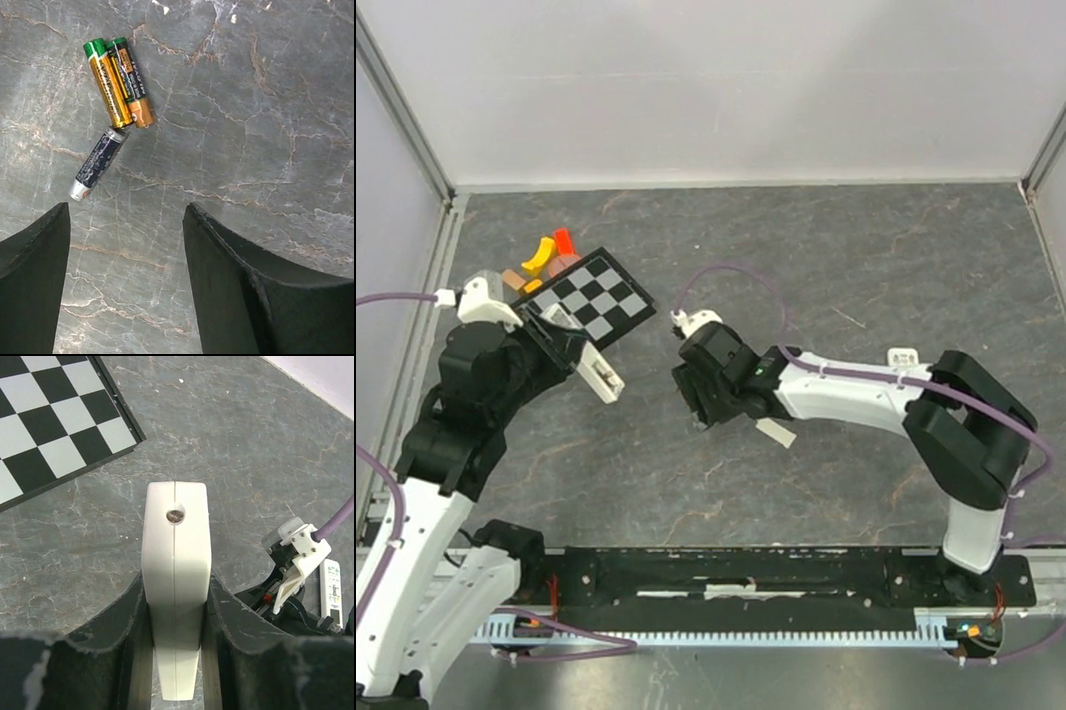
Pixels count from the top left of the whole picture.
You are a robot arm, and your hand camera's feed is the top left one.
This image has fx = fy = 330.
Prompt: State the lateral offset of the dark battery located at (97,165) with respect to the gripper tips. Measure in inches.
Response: left: 0.6 inches

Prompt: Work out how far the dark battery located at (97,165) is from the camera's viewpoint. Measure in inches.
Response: 6.5 inches

